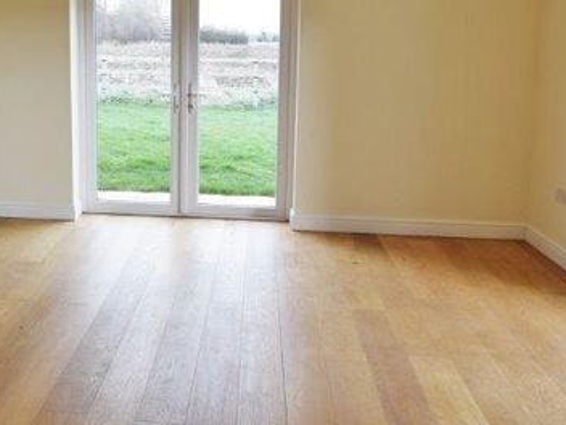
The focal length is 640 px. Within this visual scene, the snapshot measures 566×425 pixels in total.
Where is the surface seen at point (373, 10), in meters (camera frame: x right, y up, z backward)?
(0.63, 1.45, -4.63)

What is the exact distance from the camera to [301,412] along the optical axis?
2643 millimetres

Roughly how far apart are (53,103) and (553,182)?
3538 millimetres

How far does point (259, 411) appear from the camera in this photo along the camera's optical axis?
8.59 feet

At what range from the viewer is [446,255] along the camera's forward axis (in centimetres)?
466

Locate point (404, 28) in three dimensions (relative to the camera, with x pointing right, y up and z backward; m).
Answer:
(0.84, 1.32, -4.67)

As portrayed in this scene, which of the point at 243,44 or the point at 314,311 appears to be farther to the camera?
the point at 243,44

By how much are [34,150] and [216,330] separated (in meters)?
2.43

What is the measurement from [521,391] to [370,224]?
2175 mm

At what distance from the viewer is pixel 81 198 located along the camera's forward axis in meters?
5.05

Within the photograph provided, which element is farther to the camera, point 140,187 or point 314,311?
point 140,187

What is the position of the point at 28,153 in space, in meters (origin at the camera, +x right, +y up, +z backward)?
(-2.01, 0.45, -4.75)

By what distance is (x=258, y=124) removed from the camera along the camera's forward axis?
4.97 metres

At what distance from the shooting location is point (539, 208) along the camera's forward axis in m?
4.88

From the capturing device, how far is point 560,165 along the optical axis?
4556 mm

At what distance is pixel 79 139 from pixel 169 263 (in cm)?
148

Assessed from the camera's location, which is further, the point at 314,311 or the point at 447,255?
the point at 447,255

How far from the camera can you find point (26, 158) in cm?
476

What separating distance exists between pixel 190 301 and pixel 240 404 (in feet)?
3.33

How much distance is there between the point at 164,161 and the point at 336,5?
177 centimetres

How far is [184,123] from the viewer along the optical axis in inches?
193
